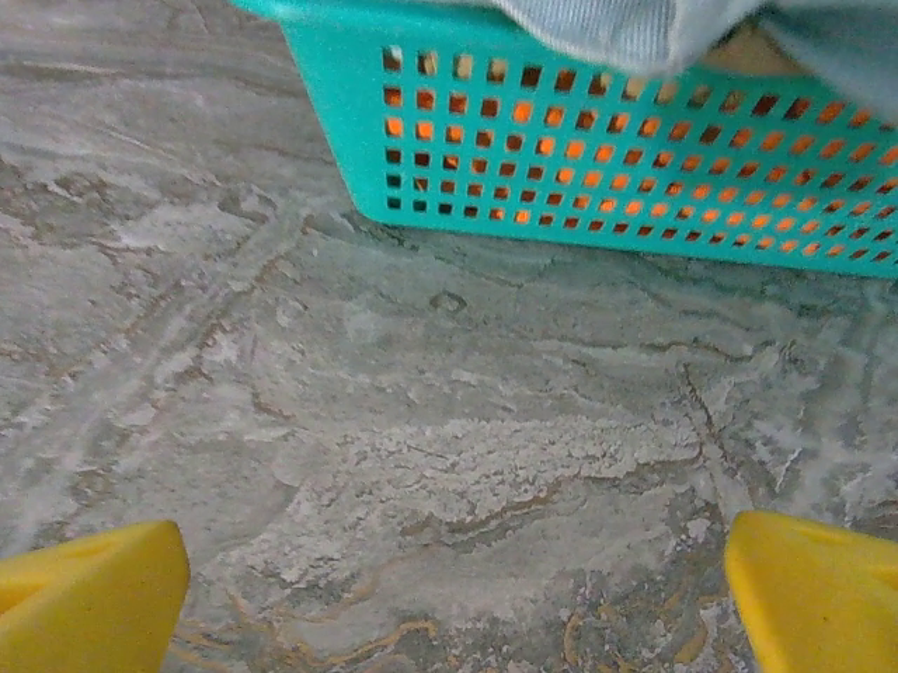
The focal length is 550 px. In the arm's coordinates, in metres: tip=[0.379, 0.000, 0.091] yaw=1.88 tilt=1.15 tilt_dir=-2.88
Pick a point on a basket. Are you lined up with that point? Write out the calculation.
Basket: at (590, 154)
Spot straight below the gripper: (431, 639)
Offset right in the image ≈ 0.051 m
Offset up in the image ≈ 0.140 m
Image right, in the arm's axes = (cos(yaw), sin(yaw)) = (cos(1.88), sin(1.88)) = (-0.304, 0.953)
Image up, in the arm's axes = (-sin(yaw), cos(yaw)) = (-0.953, -0.304)
Move = offset right × image right + offset up × image up = 0.051 × (-0.304, 0.953) + 0.140 × (-0.953, -0.304) = (-0.149, 0.006) m
Target = tip + move = (0.379, 0.000) + (-0.149, 0.006) = (0.230, 0.006) m
Distance to move = √((-0.149)² + 0.006²) = 0.149 m
Lined up (within 0.02 m)? 0.149 ≥ 0.02, so no
